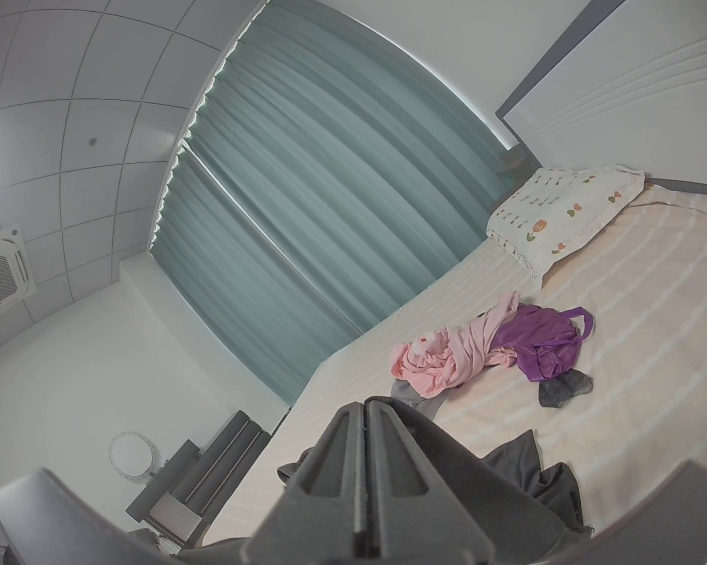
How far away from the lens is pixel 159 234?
2.40 metres

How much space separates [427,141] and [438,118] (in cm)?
17.4

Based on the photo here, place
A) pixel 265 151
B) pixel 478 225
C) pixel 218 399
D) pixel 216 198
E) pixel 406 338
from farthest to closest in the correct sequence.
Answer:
pixel 218 399
pixel 216 198
pixel 265 151
pixel 478 225
pixel 406 338

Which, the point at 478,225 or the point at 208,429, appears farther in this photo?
the point at 208,429

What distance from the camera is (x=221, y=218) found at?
1979 mm

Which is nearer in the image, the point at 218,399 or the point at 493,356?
the point at 493,356

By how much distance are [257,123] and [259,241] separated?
97.4cm

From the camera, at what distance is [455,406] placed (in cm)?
46.4

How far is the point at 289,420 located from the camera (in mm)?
1211

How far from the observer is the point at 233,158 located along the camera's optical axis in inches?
67.74

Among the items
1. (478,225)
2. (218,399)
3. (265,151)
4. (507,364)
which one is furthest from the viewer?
(218,399)

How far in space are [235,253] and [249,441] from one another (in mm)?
2042

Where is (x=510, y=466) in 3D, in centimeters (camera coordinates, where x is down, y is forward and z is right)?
(28.0, 25.2, 23.7)

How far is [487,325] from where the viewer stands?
467 millimetres

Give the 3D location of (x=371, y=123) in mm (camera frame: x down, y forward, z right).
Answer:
(-1042, 1356, 111)

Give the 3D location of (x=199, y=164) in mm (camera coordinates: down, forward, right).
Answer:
(-1122, 1844, -1473)

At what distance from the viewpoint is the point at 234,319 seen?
2432 millimetres

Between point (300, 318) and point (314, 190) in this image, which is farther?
point (300, 318)

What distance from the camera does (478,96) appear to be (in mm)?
937

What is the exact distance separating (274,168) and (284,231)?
50.3cm

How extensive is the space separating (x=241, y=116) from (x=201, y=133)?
1.690 feet

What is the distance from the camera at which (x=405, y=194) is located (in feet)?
4.81

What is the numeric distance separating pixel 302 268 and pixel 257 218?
57.7 centimetres
